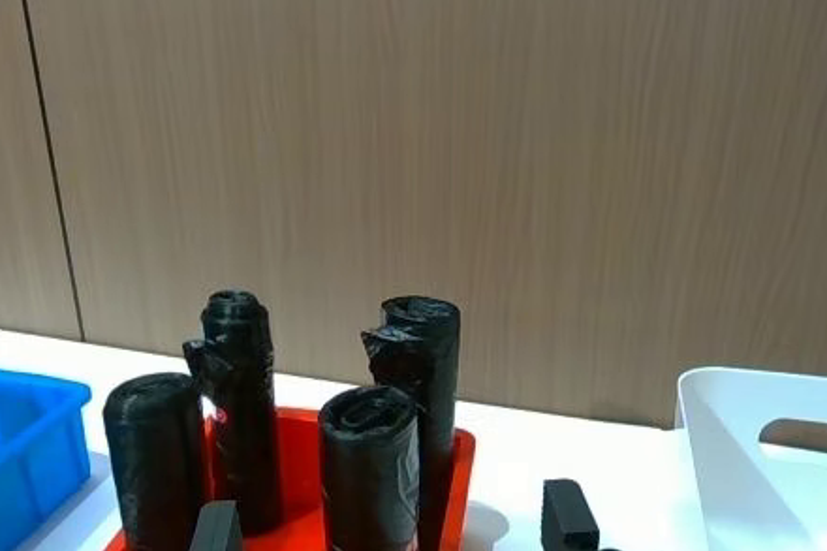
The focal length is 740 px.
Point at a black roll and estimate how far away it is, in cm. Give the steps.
Position in the image: (367, 424)
Opposite edges: (326, 529), (417, 526)
Size in pixels = √((417 - 326)² + (529 - 526)²) = 91 px
True size ≈ 4.1 cm
Distance = focal length · true size / size in pixels = 740 · 4.1 / 91 = 33.3 cm
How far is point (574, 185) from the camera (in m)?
0.557
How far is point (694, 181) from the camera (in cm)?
52.8
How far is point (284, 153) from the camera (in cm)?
62.2
